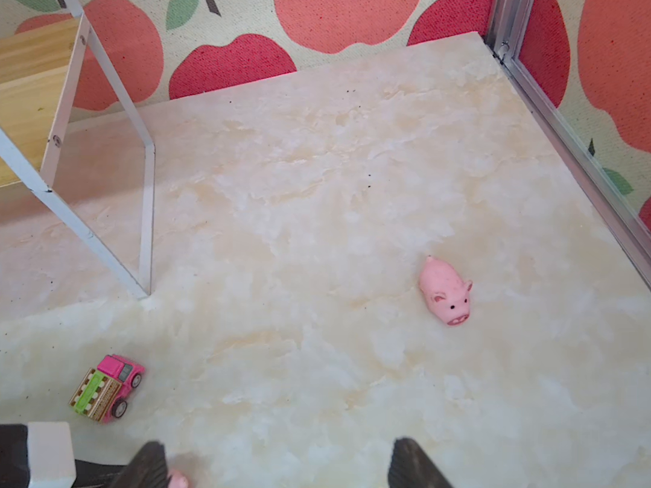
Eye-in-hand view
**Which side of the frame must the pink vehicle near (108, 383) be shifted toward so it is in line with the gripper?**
right

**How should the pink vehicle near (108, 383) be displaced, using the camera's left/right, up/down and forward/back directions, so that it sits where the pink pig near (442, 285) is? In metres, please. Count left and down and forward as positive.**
-0.254, -0.070, +0.002

